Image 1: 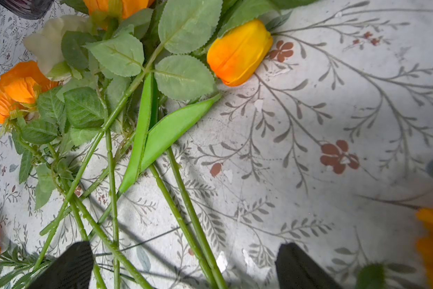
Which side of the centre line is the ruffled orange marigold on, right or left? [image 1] left
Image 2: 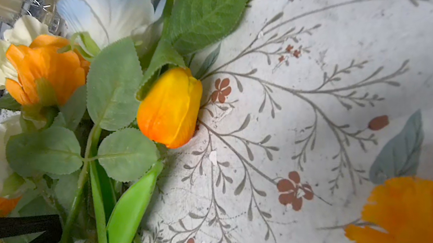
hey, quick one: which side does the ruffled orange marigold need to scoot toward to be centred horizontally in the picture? right
